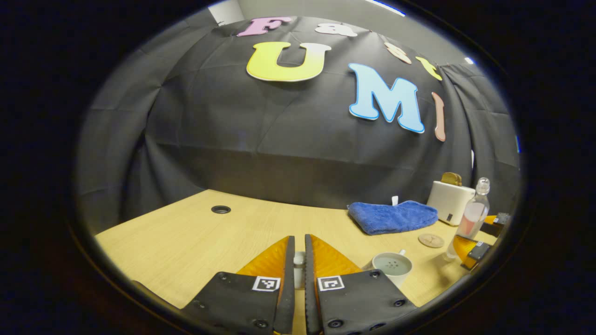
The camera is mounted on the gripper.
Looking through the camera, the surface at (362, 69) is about 0.47 meters away.
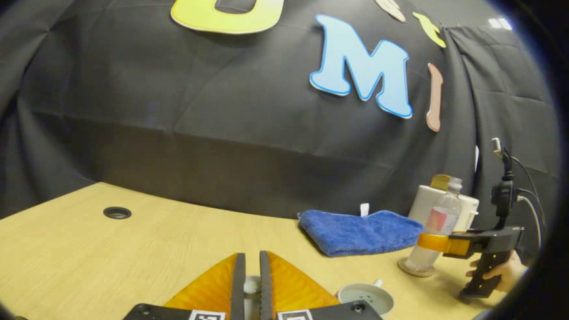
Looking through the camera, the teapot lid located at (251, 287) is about 0.09 meters away.
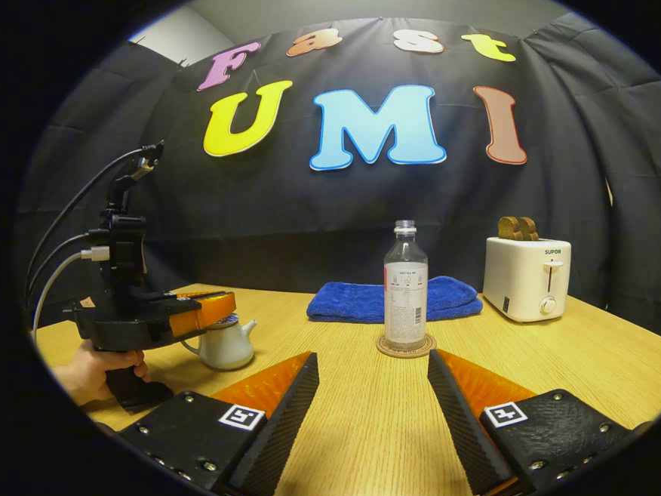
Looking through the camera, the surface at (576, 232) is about 0.45 meters away.
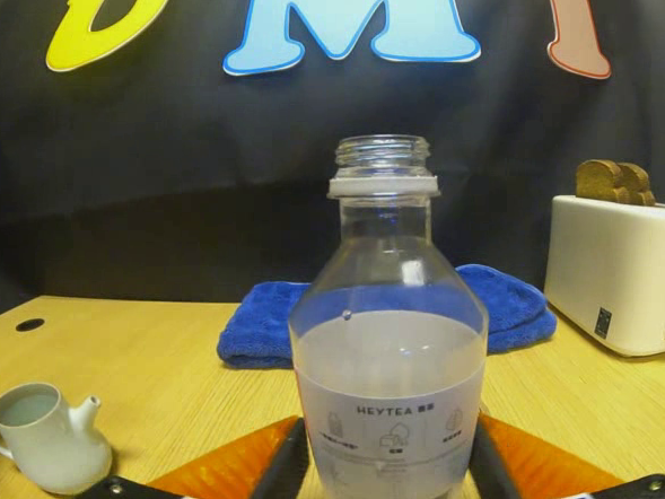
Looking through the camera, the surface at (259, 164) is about 0.45 meters away.
